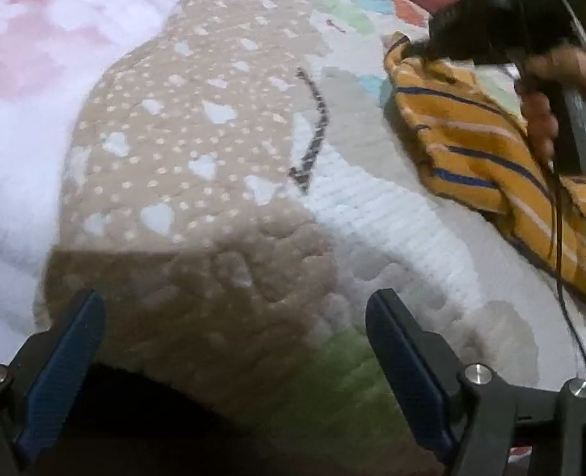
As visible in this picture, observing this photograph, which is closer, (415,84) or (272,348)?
(272,348)

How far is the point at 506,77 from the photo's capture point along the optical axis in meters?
0.653

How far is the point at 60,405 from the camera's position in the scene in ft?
0.244

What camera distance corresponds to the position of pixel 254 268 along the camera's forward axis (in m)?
0.158

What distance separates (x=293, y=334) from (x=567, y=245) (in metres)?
0.243

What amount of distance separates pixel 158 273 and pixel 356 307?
0.283ft

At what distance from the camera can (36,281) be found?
150mm

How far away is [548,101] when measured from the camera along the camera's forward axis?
9.47 inches

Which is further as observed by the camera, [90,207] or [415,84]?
[415,84]

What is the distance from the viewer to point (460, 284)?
0.208m

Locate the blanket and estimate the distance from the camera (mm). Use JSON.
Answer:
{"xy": [215, 154], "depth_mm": 171}

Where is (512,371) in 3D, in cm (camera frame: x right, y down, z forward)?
(13.9, 8.6, 20.9)

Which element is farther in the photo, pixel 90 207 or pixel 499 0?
pixel 499 0

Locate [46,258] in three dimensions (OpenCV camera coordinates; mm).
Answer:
(-103, 12, 143)

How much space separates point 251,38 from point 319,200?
15.3cm

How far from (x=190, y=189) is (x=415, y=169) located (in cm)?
15.9

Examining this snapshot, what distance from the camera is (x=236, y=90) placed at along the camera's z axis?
20.7cm

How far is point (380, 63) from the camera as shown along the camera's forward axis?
14.02 inches
